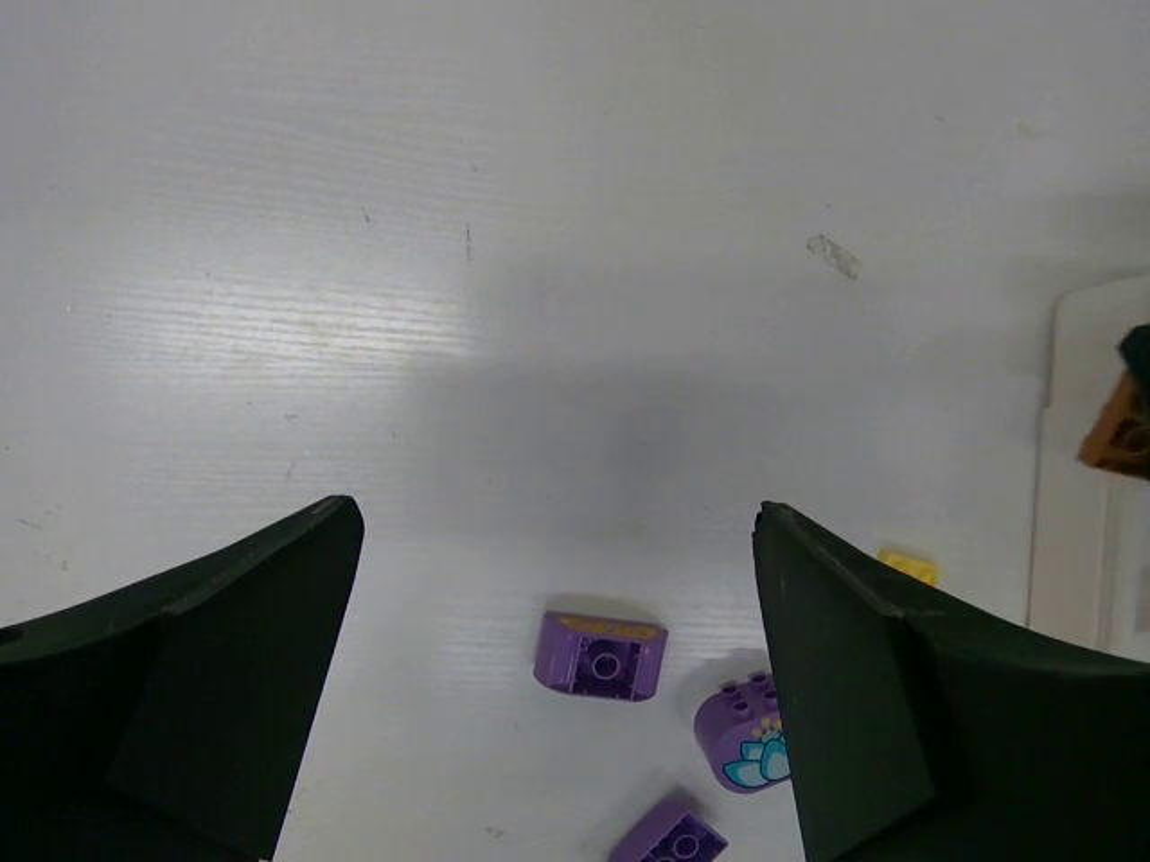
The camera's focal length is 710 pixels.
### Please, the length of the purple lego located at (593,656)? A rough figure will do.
approximately 59 millimeters

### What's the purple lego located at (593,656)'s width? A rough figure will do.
approximately 36 millimeters

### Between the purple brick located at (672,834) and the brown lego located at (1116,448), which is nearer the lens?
the brown lego

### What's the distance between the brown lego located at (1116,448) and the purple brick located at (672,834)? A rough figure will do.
approximately 270 millimeters

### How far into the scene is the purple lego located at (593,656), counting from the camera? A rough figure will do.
approximately 334 millimeters

